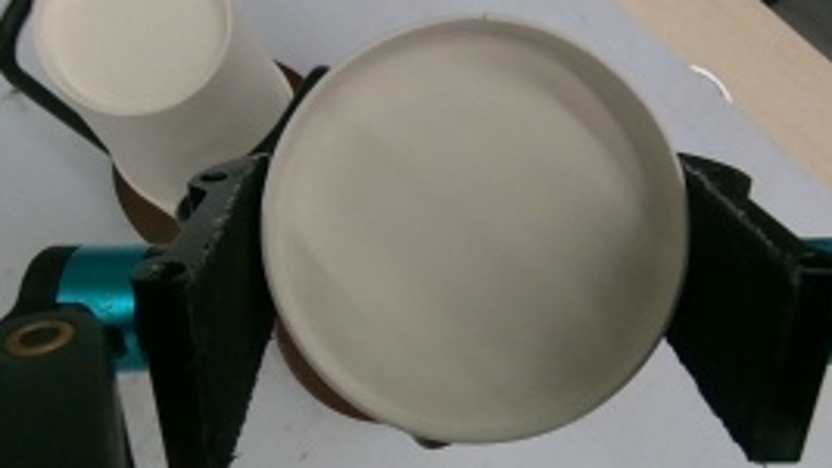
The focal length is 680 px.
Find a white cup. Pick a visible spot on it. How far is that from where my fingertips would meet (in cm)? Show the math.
Where the fingertips would meet: pixel (461, 279), depth ≈ 11.2 cm
White cup: pixel (157, 63), depth ≈ 18.6 cm
Forward = object depth - fingertip depth = 18.6 - 11.2 = 7.4 cm
Right of the fingertips ≈ -7.8 cm
Down from the fingertips ≈ -5.5 cm
Straight-line distance = sqrt(forward^2 + right^2 + down^2) = sqrt(7.4^2 + (-7.8)^2 + (-5.5)^2) = 12.1 cm
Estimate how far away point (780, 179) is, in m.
0.355
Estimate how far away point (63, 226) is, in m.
0.320
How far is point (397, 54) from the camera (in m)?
0.098
